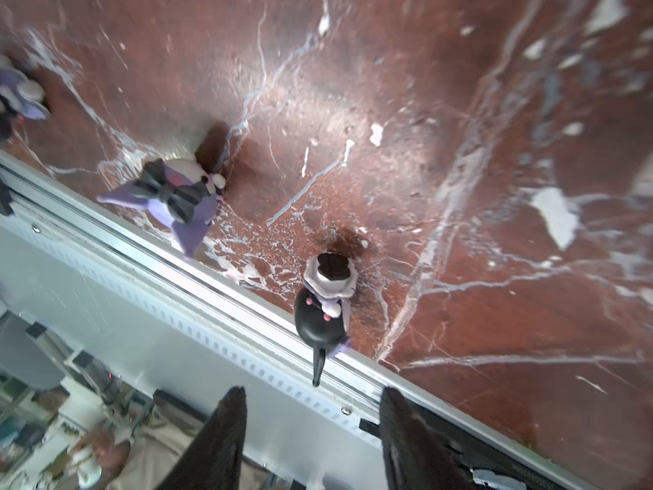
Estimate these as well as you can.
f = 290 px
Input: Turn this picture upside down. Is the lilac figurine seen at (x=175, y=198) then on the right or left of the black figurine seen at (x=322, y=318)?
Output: right
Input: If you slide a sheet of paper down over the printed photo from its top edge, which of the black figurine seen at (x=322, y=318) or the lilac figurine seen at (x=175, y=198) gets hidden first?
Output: the lilac figurine
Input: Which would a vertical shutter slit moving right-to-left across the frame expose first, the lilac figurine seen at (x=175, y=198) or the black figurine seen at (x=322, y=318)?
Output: the black figurine
